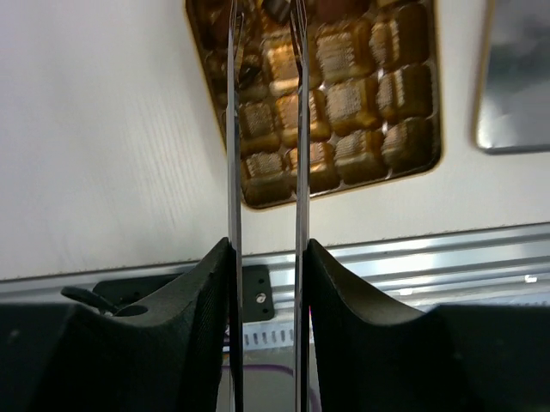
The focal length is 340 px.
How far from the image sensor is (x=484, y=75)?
0.311 meters

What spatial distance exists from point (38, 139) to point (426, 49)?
1.172 feet

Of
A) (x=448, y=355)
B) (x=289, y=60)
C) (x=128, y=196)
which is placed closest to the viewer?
(x=448, y=355)

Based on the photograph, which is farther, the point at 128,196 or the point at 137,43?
the point at 128,196

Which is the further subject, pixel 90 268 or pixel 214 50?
pixel 90 268

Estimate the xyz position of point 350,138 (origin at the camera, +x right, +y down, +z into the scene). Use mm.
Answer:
(67, -62, 302)

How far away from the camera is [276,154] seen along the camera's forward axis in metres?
0.312

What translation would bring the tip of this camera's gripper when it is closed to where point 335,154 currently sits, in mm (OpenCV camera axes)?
(58, -66, 157)

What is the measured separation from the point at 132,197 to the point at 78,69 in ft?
0.418

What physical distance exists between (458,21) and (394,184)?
15.7 centimetres

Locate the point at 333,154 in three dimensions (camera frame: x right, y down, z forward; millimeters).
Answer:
(53, -48, 307)

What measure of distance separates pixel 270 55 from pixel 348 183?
0.130 m

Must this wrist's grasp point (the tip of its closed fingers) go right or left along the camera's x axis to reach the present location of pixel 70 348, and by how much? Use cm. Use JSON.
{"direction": "left", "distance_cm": 1.7}

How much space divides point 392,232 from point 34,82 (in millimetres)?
380

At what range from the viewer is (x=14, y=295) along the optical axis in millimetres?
380

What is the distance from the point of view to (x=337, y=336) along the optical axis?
7.2 centimetres

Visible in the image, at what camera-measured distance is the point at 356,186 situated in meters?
0.292

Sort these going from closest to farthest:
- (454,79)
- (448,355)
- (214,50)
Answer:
1. (448,355)
2. (214,50)
3. (454,79)

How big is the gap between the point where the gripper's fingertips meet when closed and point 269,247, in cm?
22.3

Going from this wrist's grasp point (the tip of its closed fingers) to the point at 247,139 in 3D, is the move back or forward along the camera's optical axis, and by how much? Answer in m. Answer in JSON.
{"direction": "forward", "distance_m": 0.165}

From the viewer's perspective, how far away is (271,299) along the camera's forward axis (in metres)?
0.386

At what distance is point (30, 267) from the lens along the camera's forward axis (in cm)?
37.3

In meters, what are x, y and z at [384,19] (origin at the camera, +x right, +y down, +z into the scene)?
(0.088, -0.153, 0.271)

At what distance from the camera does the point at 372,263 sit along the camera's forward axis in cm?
38.1

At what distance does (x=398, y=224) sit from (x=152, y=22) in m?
0.309

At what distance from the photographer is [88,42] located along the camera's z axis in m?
0.294

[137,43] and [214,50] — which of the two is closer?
[214,50]
